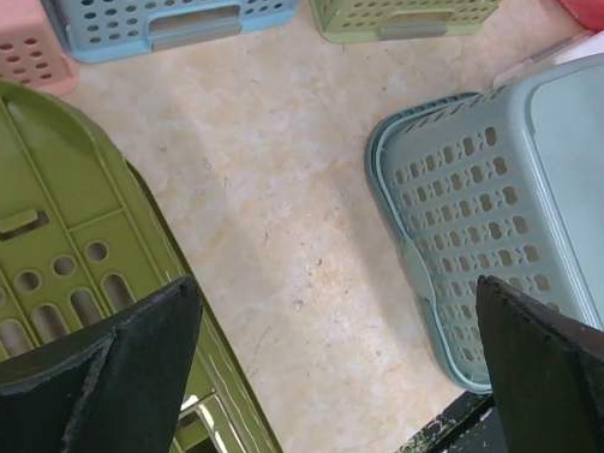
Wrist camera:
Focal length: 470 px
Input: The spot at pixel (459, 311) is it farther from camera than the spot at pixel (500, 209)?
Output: Yes.
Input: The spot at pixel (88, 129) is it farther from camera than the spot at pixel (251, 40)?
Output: No.
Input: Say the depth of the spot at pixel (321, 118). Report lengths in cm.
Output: Its depth is about 44.7 centimeters.
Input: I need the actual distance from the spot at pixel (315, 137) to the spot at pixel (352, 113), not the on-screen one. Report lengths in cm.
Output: About 4.8 centimeters, straight-line.
